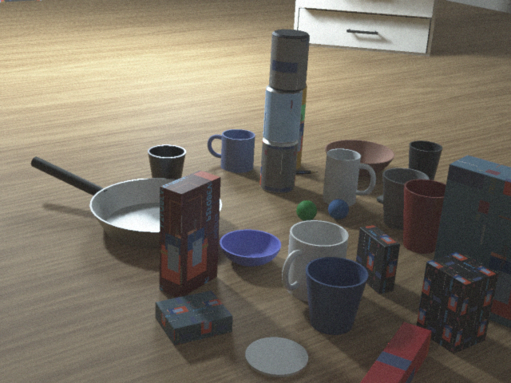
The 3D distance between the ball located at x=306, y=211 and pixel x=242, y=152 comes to 1 foot.
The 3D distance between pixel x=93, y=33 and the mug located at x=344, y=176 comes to 6 feet.
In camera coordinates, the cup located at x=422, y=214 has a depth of 4 feet.
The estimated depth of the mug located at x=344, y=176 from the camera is 5 feet.
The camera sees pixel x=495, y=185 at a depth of 4 feet.
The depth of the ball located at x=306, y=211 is 5 feet.
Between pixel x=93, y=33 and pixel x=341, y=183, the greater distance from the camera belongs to pixel x=93, y=33.
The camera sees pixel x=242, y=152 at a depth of 5 feet.
